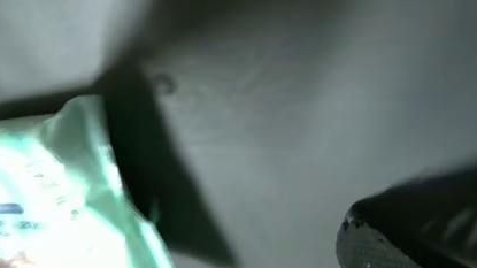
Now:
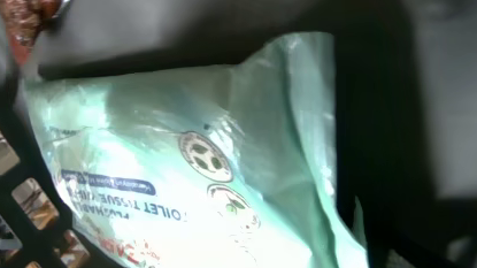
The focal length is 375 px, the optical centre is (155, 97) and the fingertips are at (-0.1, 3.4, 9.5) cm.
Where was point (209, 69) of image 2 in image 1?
[36, 119]
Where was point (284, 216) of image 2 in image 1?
[102, 213]
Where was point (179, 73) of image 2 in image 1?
[18, 122]
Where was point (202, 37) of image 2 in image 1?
[40, 94]
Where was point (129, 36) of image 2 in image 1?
out of view
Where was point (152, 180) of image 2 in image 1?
[19, 202]
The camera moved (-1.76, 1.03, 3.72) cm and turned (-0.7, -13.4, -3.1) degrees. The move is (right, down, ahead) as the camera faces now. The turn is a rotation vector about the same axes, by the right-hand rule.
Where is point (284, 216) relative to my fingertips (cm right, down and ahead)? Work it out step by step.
Match in image 1: (102, 213)
Lens distortion: small
Without the rotation = (102, 213) rotated by (0.7, 13.4, 3.1) degrees = (184, 207)
Shift in x = 184 - 284 = -100 px
Pixels from centre = 184 - 155 = 29 px
Depth = (focal length * move right - pixels from centre * move ahead) / shift = (375 * (-1.76) - 29 * 3.72) / (-100) = (-660 - 107.88) / (-100) = -767.88 / (-100) = 7.7 cm
Right of the camera = (x - centre x) * depth / focal length = (284 - 155) * 7.7 / 375 = 2.6 cm
Down from the camera = (y - centre y) * depth / focal length = (216 - 97) * 7.7 / 375 = 2.4 cm
Offset = (right, down, depth) - fingertips = (2.6, 2.4, 7.7) - (-0.1, 3.4, 9.5) = (2.7, -1.0, -1.8) cm
Between the fingers? maybe
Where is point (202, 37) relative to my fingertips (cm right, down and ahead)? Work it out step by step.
Match in image 1: (40, 94)
Lens distortion: small
Without the rotation = (40, 94) rotated by (0.7, 13.4, 3.1) degrees = (131, 86)
Shift in x = 131 - 202 = -71 px
Pixels from centre = 131 - 155 = -24 px
Depth = (focal length * move right - pixels from centre * move ahead) / shift = (375 * (-1.76) - (-24) * 3.72) / (-71) = (-660 - (-89.28)) / (-71) = -570.72 / (-71) = 8.0 cm
Right of the camera = (x - centre x) * depth / focal length = (202 - 155) * 8.0 / 375 = 1.0 cm
Down from the camera = (y - centre y) * depth / focal length = (37 - 97) * 8.0 / 375 = -1.3 cm
Offset = (right, down, depth) - fingertips = (1.0, -1.3, 8.0) - (-0.1, 3.4, 9.5) = (1.1, -4.7, -1.5) cm
Between the fingers? no
